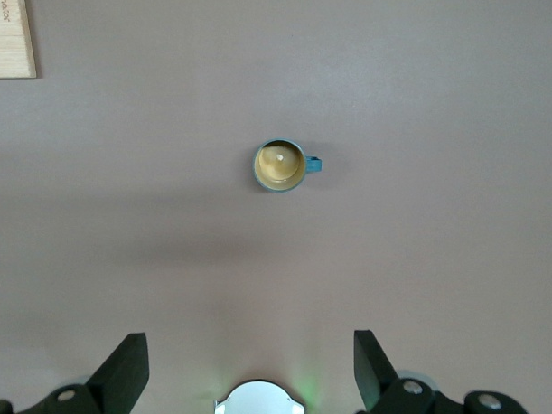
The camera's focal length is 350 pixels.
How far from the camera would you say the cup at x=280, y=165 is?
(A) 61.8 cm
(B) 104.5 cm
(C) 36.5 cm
(A)
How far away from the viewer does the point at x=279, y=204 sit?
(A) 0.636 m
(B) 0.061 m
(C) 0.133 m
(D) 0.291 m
(A)
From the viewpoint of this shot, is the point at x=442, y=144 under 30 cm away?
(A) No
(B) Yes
(A)
